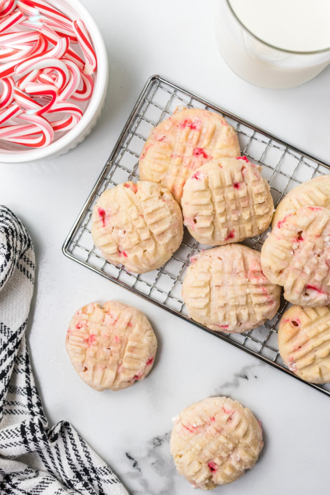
If I'm looking through this camera, how far away is the red and white striped candy cane at (86, 47) in centimeters?
41.9
Say the depth of the mini candy cane at (54, 40). (Unit: centimeters)
41.9
Please report the distance between the lens and the peppermint sugar cookie at (185, 147). (Unit: centimeters)
43.8
Find the distance between the peppermint sugar cookie at (185, 147) and the mini candy cane at (54, 40). (Unit: centimeters)
10.8
Distance of the spot at (2, 220) from the lens in centimeters?
45.6
